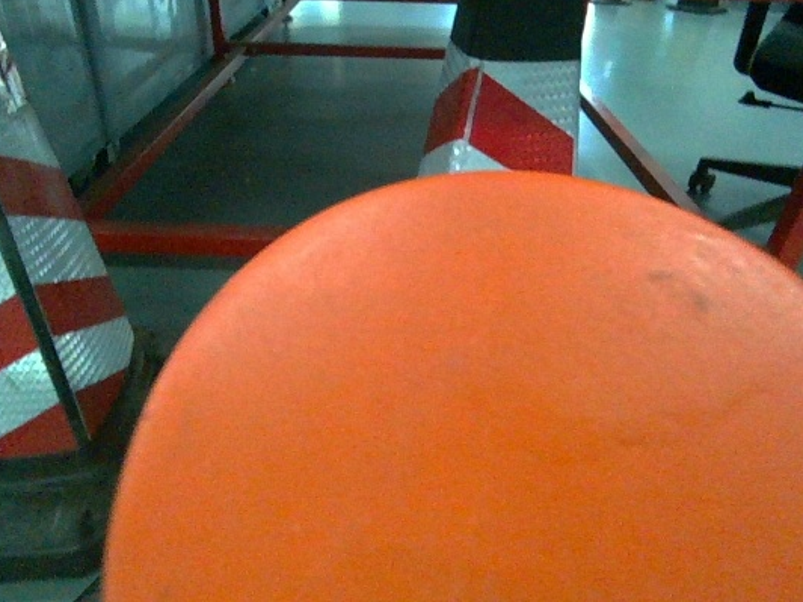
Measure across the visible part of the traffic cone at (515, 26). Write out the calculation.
True span ≈ 11.7 cm
Endpoints: (454, 23), (582, 31)
Apparent span = √((582 − 454)² + (31 − 23)²) = 128 px
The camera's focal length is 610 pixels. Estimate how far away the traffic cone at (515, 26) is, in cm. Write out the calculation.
Distance from the camera = focal length × true span ÷ apparent span = 610 × 11.7 ÷ 128 = 55.8 cm
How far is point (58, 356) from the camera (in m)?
0.615
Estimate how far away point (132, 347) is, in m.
0.828
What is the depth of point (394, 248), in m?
0.087
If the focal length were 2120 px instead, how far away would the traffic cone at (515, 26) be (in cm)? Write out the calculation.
Distance from the camera = focal length × true span ÷ apparent span = 2120 × 11.7 ÷ 128 = 193.8 cm
